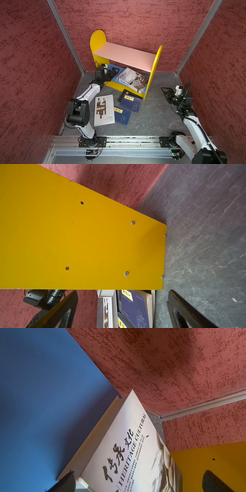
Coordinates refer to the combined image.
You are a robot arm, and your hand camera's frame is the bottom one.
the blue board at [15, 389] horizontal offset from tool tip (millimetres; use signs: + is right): -125
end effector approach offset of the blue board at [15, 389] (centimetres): 6
